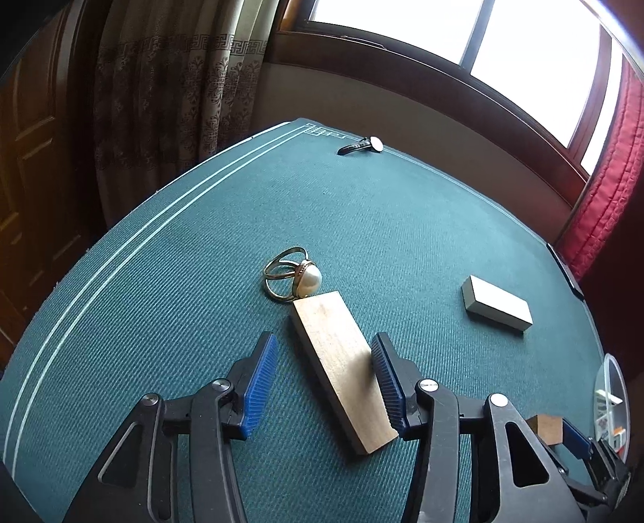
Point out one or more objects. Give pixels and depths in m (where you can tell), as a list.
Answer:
- light wooden block (340, 366): 0.116 m
- pearl ring (296, 277)

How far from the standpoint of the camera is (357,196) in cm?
26.5

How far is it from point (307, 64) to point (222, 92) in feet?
0.810

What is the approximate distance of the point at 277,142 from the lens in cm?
33.0

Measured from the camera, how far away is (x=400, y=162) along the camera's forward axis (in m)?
0.400

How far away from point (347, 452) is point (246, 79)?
31.82 inches

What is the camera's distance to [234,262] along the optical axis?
0.163 meters

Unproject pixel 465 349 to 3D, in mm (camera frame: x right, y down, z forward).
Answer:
(108, 58, 159)

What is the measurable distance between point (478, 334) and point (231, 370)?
187 millimetres

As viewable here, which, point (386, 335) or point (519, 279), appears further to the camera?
point (519, 279)

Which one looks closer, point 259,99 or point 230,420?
point 230,420

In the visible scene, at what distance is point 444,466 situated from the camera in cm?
4.2

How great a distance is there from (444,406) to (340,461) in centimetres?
6.6

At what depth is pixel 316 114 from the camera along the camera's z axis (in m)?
0.596

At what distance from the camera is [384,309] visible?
167mm

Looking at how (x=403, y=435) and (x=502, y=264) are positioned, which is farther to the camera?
(x=502, y=264)

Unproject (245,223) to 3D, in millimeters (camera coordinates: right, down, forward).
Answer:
(-63, -40, 192)

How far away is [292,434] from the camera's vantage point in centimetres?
10.1
